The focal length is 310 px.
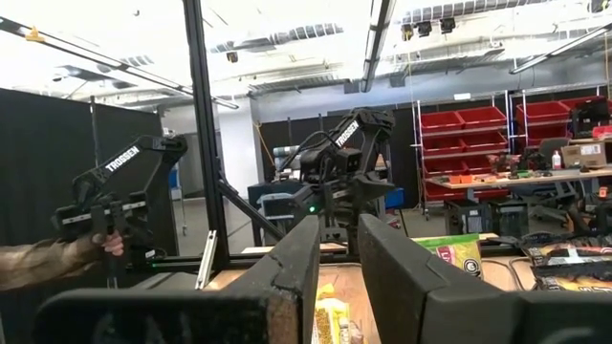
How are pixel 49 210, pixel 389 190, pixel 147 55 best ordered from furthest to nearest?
1. pixel 147 55
2. pixel 49 210
3. pixel 389 190

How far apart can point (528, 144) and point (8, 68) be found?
6.610 metres

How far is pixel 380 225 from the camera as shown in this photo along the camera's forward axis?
0.095 meters

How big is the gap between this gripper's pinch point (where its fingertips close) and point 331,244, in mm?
817

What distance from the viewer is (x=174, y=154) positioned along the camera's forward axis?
0.903m

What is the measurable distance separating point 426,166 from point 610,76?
2.958 metres

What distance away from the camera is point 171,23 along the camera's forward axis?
341.4 cm

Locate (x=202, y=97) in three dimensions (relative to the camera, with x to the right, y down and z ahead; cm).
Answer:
(-26.6, -19.0, 77.6)

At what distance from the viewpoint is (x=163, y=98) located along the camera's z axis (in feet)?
15.700

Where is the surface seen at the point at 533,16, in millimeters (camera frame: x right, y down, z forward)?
(3071, -2129, 4141)

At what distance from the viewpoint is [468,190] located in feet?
9.681

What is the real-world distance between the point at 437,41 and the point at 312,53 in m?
1.840

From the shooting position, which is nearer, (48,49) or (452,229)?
(452,229)

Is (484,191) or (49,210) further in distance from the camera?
(484,191)

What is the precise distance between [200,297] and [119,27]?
4197mm

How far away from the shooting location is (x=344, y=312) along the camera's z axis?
0.315 m

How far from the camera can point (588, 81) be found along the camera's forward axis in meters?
4.590

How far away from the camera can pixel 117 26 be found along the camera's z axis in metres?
3.306

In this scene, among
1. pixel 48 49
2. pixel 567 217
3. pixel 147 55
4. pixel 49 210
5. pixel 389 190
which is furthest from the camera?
pixel 147 55

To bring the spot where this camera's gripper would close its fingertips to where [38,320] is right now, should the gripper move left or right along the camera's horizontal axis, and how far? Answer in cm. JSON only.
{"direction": "left", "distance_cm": 4.2}

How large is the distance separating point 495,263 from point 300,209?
17.57 inches

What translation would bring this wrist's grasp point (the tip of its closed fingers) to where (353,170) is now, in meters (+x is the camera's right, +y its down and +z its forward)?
(0.089, -0.024, 0.561)

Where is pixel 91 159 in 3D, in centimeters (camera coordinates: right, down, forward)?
(-179.8, -11.6, 253.8)

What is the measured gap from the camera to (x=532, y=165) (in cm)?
313.5

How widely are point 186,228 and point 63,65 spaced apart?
106.00 inches

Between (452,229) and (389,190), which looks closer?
(389,190)

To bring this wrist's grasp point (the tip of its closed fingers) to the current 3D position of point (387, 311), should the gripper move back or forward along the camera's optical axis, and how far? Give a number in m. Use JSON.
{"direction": "back", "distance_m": 0.031}
